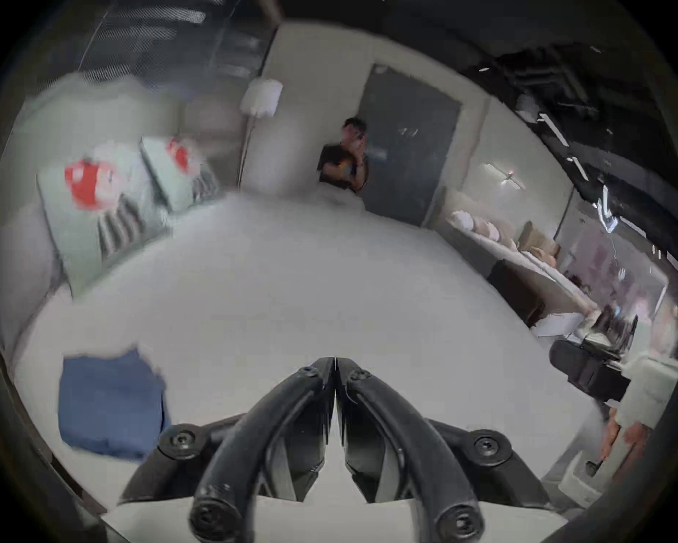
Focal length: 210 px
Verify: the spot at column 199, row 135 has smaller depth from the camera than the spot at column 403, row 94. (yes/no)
Yes.
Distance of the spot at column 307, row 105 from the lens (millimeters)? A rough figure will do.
Roughly 2049 mm.
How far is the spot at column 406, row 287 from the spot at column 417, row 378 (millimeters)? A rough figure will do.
Roughly 330 mm.
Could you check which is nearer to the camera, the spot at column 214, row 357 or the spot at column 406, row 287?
The spot at column 214, row 357.
